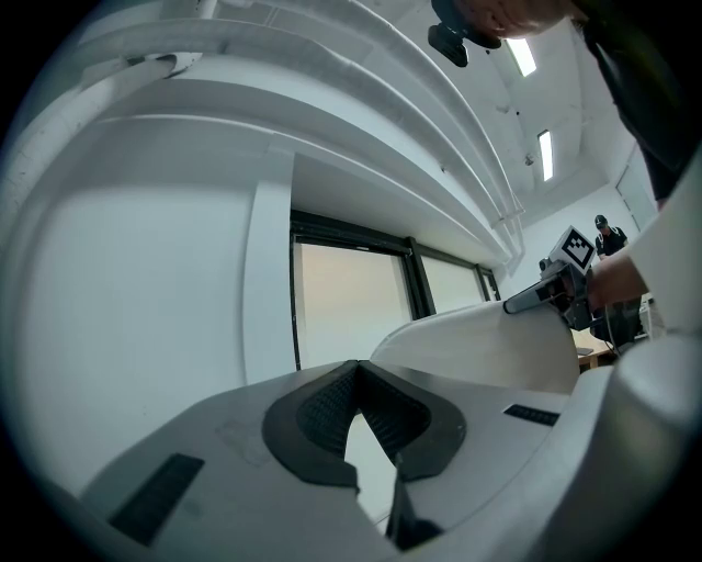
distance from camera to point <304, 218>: 73.9 centimetres.
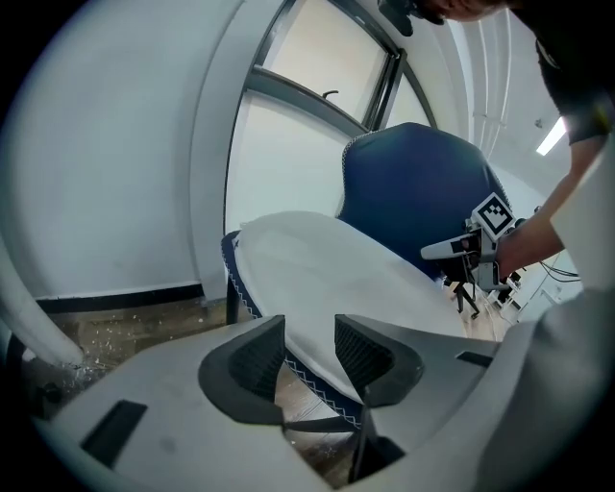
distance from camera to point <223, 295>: 54.6 centimetres.
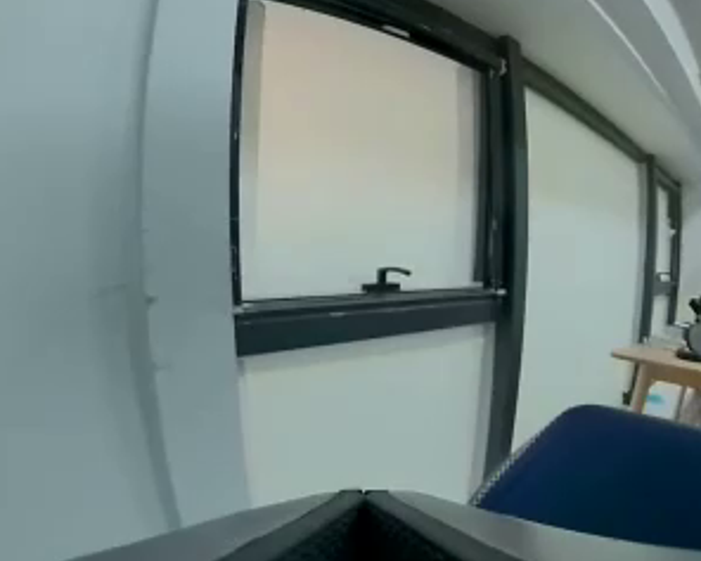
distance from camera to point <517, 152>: 102.9 centimetres.
